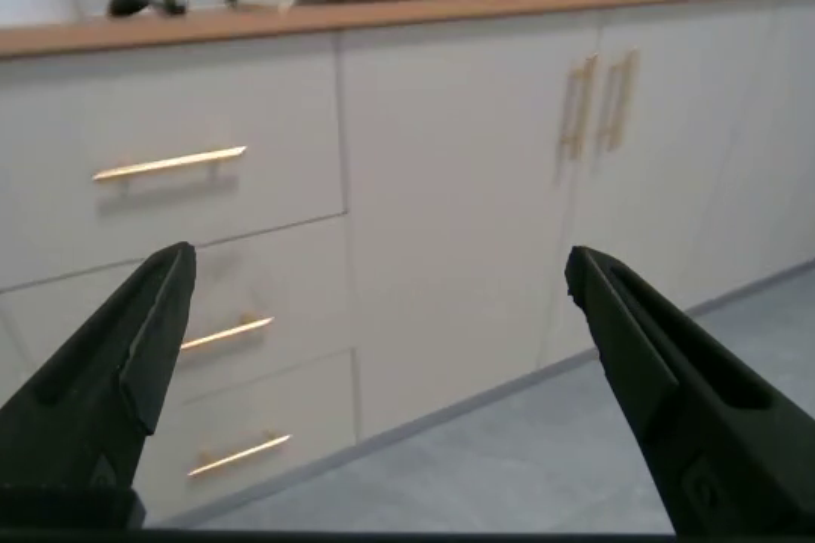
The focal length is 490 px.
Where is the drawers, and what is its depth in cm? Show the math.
Position in the image: (169, 211)
Edges: (114, 53), (131, 258)
Apparent size = sqrt((131 - 114)**2 + (258 - 53)**2) = 206 px
True size ~ 20.7 cm
Depth = focal length * true size / apparent size = 490 * 20.7 / 206 = 49.2 cm
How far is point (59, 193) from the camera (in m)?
0.48
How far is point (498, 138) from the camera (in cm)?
68.9
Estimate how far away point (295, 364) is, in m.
0.72
